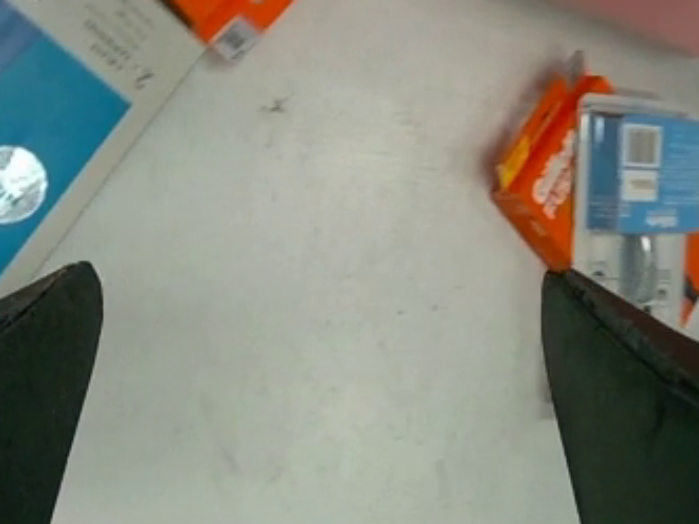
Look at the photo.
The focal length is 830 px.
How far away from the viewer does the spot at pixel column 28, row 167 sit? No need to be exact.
312mm
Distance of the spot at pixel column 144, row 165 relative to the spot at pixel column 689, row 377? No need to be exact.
311mm
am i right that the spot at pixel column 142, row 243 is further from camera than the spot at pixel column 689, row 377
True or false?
True
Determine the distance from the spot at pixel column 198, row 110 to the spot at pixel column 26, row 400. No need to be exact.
279mm
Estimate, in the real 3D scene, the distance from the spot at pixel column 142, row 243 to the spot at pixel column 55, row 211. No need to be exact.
60mm
